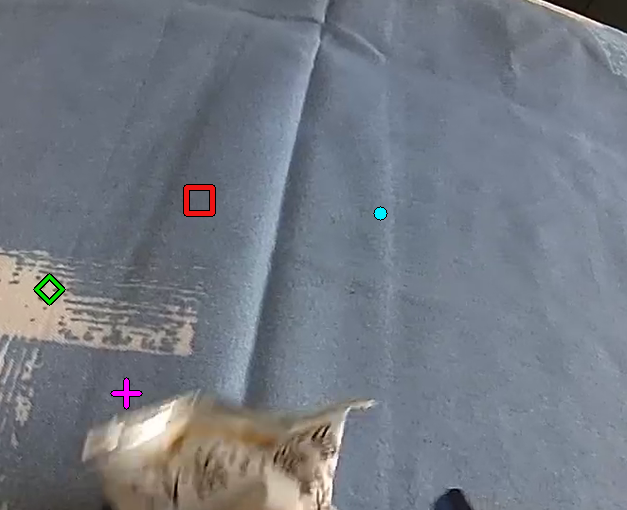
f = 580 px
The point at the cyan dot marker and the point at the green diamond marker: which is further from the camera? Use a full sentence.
Of the pair the point at the cyan dot marker and the point at the green diamond marker, the one farther out is the point at the cyan dot marker.
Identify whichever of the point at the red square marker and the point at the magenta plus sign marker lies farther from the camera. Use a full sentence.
Comparing the point at the red square marker with the point at the magenta plus sign marker, the object at greater depth is the point at the red square marker.
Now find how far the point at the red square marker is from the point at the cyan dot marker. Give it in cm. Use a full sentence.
The vector from the point at the cyan dot marker to the point at the red square marker has a length of 5.7 cm.
